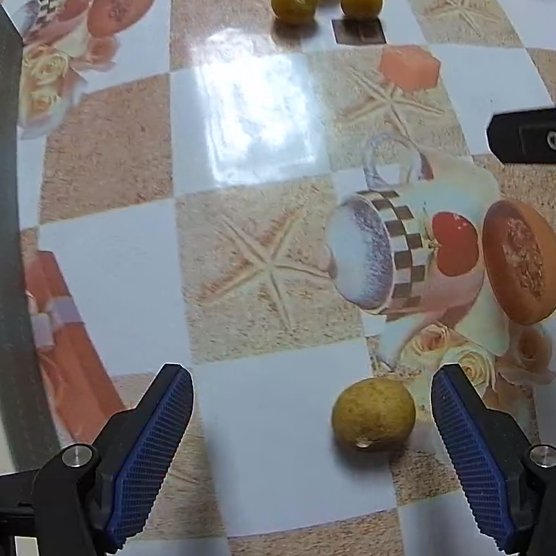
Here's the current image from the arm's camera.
Is the round yellow-brown fruit @ (x=372, y=412) more than 1 cm in width?

yes

Does the round yellow-brown fruit @ (x=372, y=412) have to move left or right to be centred horizontally in the picture?

left

